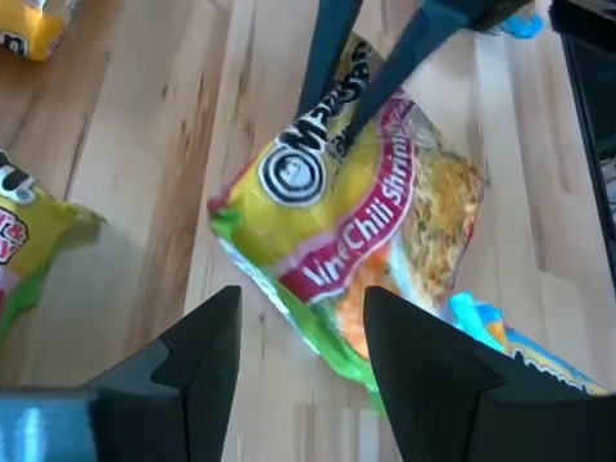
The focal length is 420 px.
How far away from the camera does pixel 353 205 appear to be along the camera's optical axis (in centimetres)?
15.5

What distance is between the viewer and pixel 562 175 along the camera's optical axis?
0.332m

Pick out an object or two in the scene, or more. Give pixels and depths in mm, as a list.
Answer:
- packet (363, 211): 157 mm

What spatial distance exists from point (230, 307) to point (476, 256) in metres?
0.191

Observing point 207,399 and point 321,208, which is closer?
point 207,399

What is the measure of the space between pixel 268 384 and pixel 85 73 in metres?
0.132

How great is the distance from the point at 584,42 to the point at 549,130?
0.178 metres

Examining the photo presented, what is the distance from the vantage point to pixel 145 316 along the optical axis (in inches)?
5.25

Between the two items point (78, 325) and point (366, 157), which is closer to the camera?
point (78, 325)

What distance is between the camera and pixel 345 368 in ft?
0.498

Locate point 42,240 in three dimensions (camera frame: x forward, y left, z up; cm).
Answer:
(10.0, 6.8, -0.2)

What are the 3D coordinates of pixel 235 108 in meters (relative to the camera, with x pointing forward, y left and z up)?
(0.178, 0.032, 0.053)

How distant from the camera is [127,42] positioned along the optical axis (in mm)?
158

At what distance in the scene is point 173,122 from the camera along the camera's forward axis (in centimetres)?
15.9

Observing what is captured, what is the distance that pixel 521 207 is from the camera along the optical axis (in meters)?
0.285

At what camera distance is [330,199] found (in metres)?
0.145

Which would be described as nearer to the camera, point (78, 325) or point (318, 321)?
point (78, 325)

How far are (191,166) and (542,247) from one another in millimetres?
238
